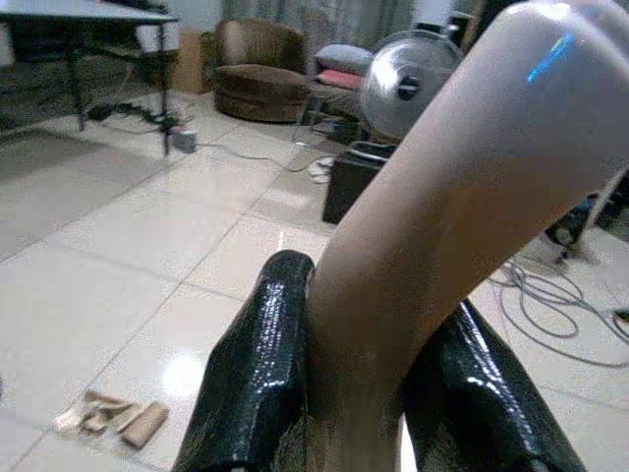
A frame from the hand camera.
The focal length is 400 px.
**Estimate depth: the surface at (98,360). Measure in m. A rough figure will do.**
The surface at (98,360) sits about 0.92 m away.

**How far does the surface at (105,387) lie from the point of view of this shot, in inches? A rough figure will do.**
It's about 34 in away.

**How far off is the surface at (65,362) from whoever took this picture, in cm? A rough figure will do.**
Roughly 90 cm.

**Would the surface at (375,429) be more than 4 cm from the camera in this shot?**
Yes

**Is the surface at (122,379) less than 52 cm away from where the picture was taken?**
No

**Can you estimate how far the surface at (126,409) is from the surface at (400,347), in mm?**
Close to 925 mm.

